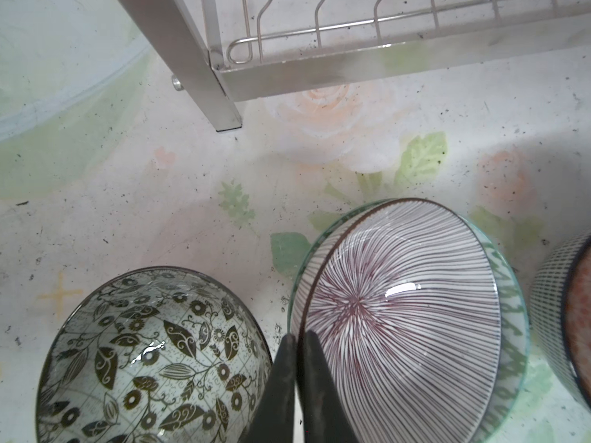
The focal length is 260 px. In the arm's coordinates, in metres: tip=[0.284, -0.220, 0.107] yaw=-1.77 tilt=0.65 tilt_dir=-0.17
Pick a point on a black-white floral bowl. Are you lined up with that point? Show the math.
Black-white floral bowl: at (157, 365)
Where the gripper would land if lowered straight down: (301, 302)
Offset right in the image: about -0.093 m
Offset up in the image: about -0.034 m
Image right, in the arm's axes = (cos(yaw), sin(yaw)) = (cos(-1.77), sin(-1.77)) = (-0.198, -0.980)
Image up, in the arm's axes = (-sin(yaw), cos(yaw)) = (0.980, -0.198)
Move = offset right * image right + offset up * image up = -0.093 * (-0.198, -0.980) + (-0.034) * (0.980, -0.198) = (-0.015, 0.098) m
Target = tip + move = (0.284, -0.220) + (-0.015, 0.098) = (0.269, -0.122) m
Length of the move = sqrt((-0.015)^2 + 0.098^2) = 0.099 m
Lined up (within 0.02 m)? 0.099 >= 0.02, so no
